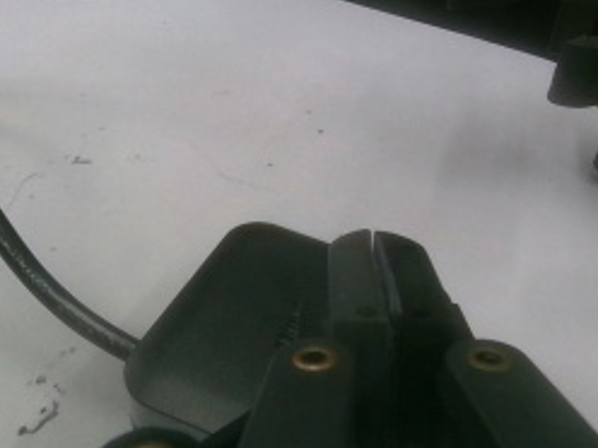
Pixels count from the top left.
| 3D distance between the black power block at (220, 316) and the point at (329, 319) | 38 millimetres |
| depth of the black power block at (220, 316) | 112 millimetres |
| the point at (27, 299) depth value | 181 millimetres |
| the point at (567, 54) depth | 171 millimetres |
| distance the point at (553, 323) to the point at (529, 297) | 15 millimetres |
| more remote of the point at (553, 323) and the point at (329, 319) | The point at (553, 323) |
